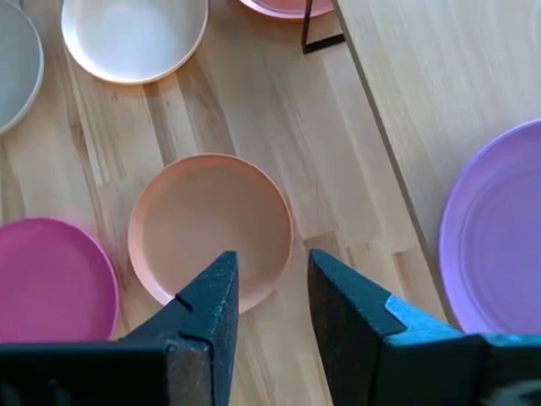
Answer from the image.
Distance from the fingertips to the magenta plate at (36,289): 16.5 inches.
Horizontally, the tan-pink plate at (212,209) is offset from the gripper to the left.
The sideways correction needed to align the end effector with the purple plate at (517,221) is 7.6 inches to the right.
For the fingertips to be even with the purple plate at (517,221), the arm must advance 5.9 inches.
